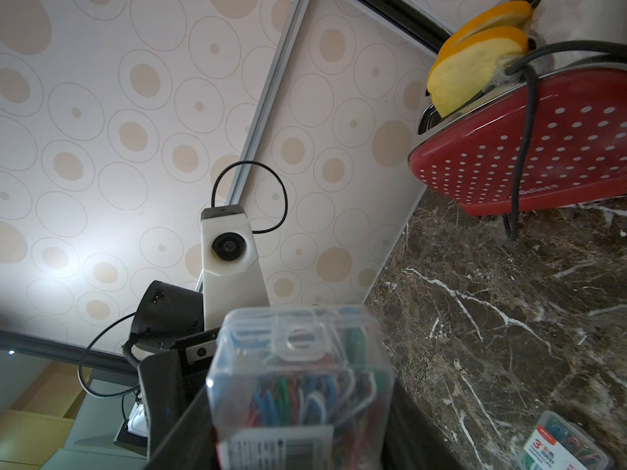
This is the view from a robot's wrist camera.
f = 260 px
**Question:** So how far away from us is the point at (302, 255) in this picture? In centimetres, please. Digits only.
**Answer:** 72.3

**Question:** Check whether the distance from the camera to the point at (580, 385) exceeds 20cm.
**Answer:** Yes

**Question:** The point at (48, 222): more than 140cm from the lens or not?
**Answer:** No

